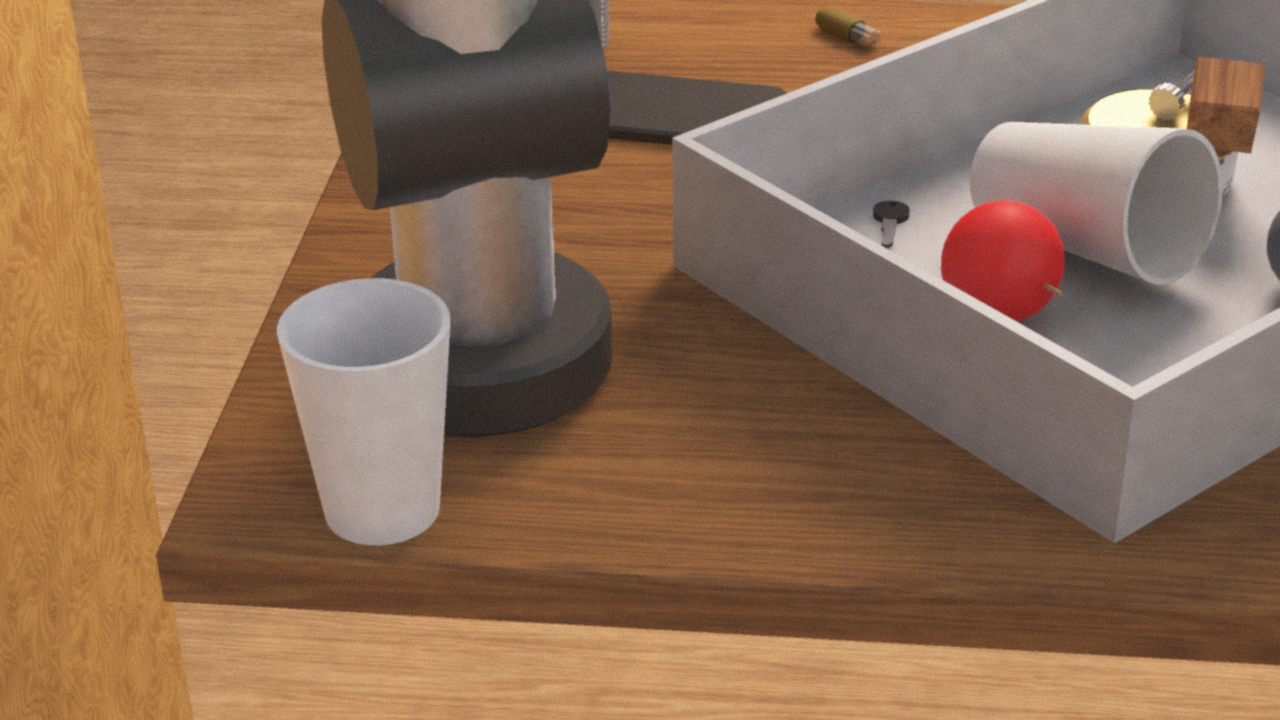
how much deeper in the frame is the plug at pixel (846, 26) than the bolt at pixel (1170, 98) It's 0.18 m deeper.
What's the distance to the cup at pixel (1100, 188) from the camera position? It's roughly 1.05 m from the lens.
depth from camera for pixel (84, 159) Around 1.51 m.
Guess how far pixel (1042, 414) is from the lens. 0.93 m or so.
